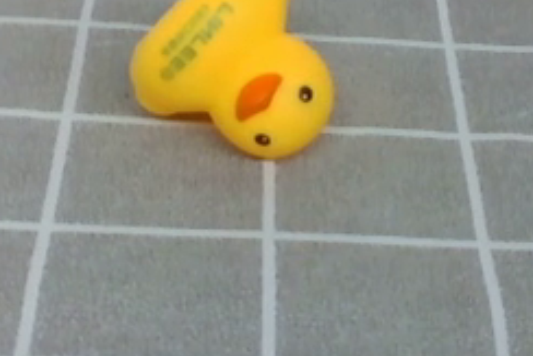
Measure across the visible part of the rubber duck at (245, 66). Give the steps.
Actual size ≈ 4.9 cm
Endpoints: (179, 0), (315, 136)
Size in pixels = √((315 - 179)² + (136 - 0)²) = 192 px
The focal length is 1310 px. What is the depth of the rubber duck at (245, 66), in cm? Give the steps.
Distance from the camera = focal length × actual size / size in pixels = 1310 × 4.9 / 192 = 33.4 cm
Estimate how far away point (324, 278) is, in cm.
30.9
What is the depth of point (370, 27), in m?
0.392
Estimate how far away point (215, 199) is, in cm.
32.6
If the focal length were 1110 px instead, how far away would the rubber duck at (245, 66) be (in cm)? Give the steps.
Distance from the camera = focal length × actual size / size in pixels = 1110 × 4.9 / 192 = 28.3 cm
